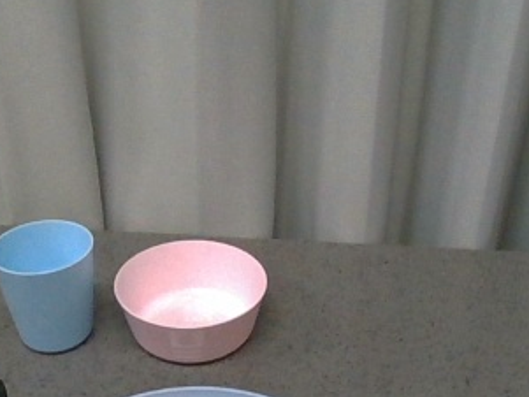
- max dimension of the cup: 10.4 cm
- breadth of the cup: 6.7 cm
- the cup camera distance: 57.0 cm
